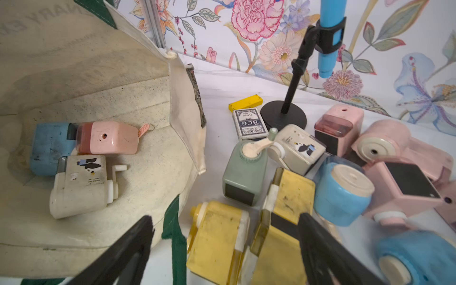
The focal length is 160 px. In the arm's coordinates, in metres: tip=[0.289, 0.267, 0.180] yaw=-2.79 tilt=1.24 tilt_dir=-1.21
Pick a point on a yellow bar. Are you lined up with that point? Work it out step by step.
Yellow bar: at (252, 101)
Going straight down, the gripper lands at: (225, 264)
Offset right in the picture: about 0.073 m
Offset up in the picture: about 0.329 m
Picture right, in the arm's axes = (cos(yaw), sin(yaw)) = (cos(-2.79), sin(-2.79)) = (-0.939, -0.344)
Picture up, in the arm's axes = (-sin(yaw), cos(yaw)) = (0.344, -0.939)
Move = offset right * picture right + offset up * picture up = 0.073 * (-0.939, -0.344) + 0.329 * (0.344, -0.939) = (0.045, -0.334) m
New position = tip + move = (0.289, 0.267) + (0.045, -0.334) = (0.334, -0.067) m
Length of the move = sqrt(0.045^2 + (-0.334)^2) = 0.337 m
Lined up (within 0.02 m)? 0.337 >= 0.02, so no
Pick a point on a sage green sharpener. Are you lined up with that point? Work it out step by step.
Sage green sharpener: at (246, 167)
Going straight down, the gripper lands at: (225, 264)
Offset right in the picture: about 0.032 m
Offset up in the picture: about 0.107 m
Picture right, in the arm's axes = (cos(yaw), sin(yaw)) = (cos(-2.79), sin(-2.79)) = (-0.939, -0.344)
Picture up, in the arm's axes = (-sin(yaw), cos(yaw)) = (0.344, -0.939)
Move = offset right * picture right + offset up * picture up = 0.032 * (-0.939, -0.344) + 0.107 * (0.344, -0.939) = (0.007, -0.111) m
New position = tip + move = (0.289, 0.267) + (0.007, -0.111) = (0.296, 0.156) m
Length of the move = sqrt(0.007^2 + (-0.111)^2) = 0.111 m
Lined up (within 0.02 m)? 0.111 >= 0.02, so no
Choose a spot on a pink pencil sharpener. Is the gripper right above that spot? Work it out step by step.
Pink pencil sharpener: at (102, 138)
Going straight down, the gripper lands at: (225, 264)
Offset right in the picture: about -0.209 m
Offset up in the picture: about 0.157 m
Picture right, in the arm's axes = (cos(yaw), sin(yaw)) = (cos(-2.79), sin(-2.79)) = (-0.939, -0.344)
Picture up, in the arm's axes = (-sin(yaw), cos(yaw)) = (0.344, -0.939)
Move = offset right * picture right + offset up * picture up = -0.209 * (-0.939, -0.344) + 0.157 * (0.344, -0.939) = (0.250, -0.076) m
New position = tip + move = (0.289, 0.267) + (0.250, -0.076) = (0.539, 0.191) m
Length of the move = sqrt(0.250^2 + (-0.076)^2) = 0.261 m
Lined up (within 0.02 m)? 0.261 >= 0.02, so no
